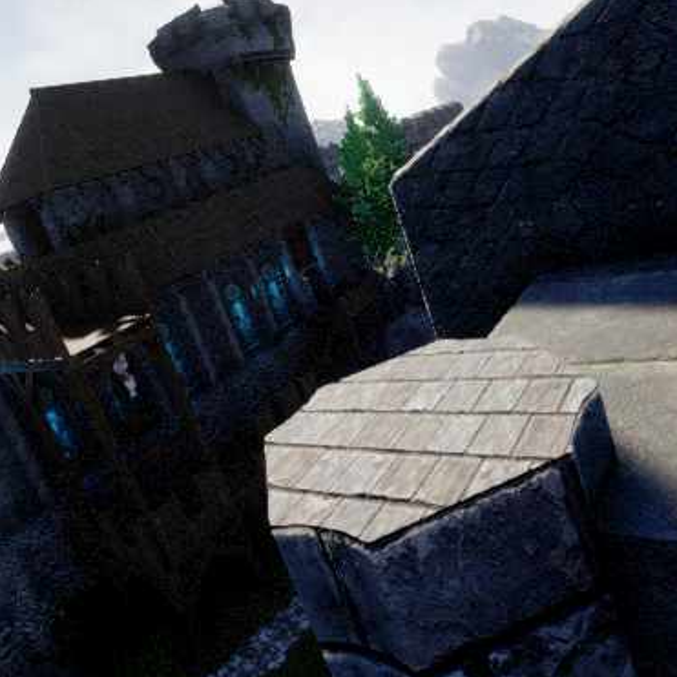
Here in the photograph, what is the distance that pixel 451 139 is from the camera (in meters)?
2.15

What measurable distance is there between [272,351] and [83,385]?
15797 mm

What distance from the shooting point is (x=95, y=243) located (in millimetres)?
28123

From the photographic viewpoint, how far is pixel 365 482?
1.00 meters

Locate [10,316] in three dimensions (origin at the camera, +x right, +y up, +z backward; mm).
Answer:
(-10431, 832, -19468)

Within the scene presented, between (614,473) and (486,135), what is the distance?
1424 mm

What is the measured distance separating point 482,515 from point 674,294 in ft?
3.58

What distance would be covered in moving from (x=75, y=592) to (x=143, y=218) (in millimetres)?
17547

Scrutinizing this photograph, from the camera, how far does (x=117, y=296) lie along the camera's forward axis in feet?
70.0

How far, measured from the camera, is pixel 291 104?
4116 centimetres

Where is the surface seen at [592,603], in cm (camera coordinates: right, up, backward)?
(40, -40, -95)

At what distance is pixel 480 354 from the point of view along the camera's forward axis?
1.28 m

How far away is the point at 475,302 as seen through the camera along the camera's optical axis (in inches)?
95.5

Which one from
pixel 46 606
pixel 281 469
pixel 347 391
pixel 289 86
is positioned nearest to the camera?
pixel 281 469

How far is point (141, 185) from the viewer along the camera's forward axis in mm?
31829

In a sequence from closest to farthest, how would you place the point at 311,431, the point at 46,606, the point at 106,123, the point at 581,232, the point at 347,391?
1. the point at 311,431
2. the point at 347,391
3. the point at 581,232
4. the point at 46,606
5. the point at 106,123

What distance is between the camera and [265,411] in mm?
28394

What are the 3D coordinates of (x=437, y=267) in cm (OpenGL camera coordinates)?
(42, 31, -245)

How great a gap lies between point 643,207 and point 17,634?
86.7 ft

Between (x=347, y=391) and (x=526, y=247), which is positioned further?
(x=526, y=247)

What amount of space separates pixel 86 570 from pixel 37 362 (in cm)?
998

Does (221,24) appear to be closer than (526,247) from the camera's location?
No

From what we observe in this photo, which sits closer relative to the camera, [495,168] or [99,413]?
[495,168]
